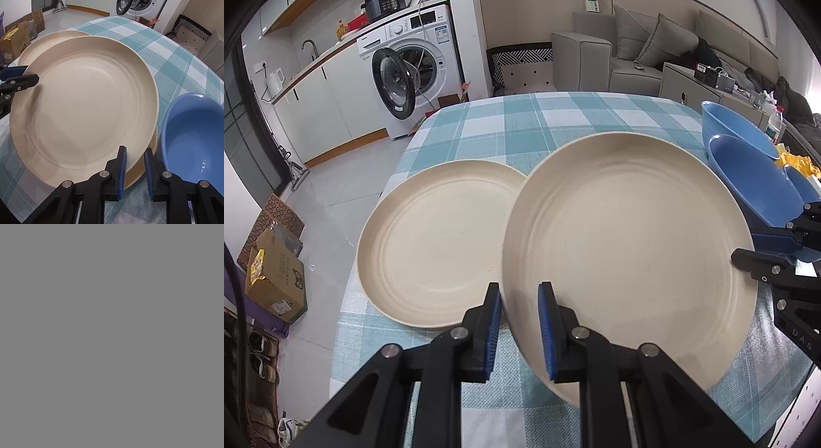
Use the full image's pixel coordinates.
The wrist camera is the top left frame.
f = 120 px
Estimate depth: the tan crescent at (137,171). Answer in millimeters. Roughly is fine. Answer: 130
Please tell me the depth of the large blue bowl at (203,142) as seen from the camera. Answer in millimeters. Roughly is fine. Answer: 170
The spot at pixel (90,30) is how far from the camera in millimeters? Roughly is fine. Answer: 336
